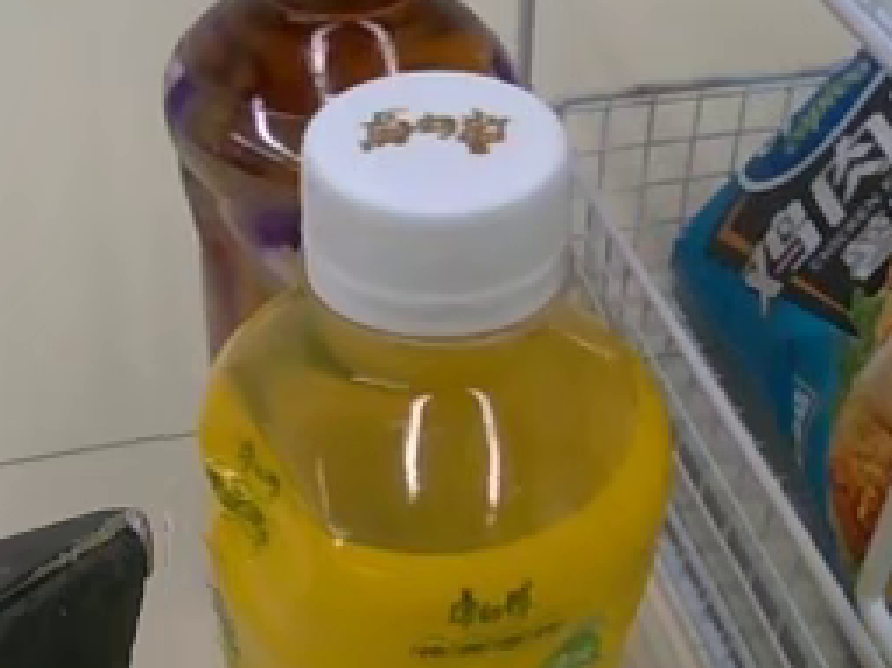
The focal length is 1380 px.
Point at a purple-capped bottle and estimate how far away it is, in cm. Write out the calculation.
Position in the image: (334, 15)
Endpoints: (166, 95), (492, 32)
Size in pixels = √((492 − 166)² + (95 − 32)²) = 332 px
Real size ≈ 5.6 cm
Distance = focal length × real size / size in pixels = 1380 × 5.6 / 332 = 23.3 cm
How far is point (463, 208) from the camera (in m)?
0.141
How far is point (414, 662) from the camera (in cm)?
16.4
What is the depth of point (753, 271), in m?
0.302
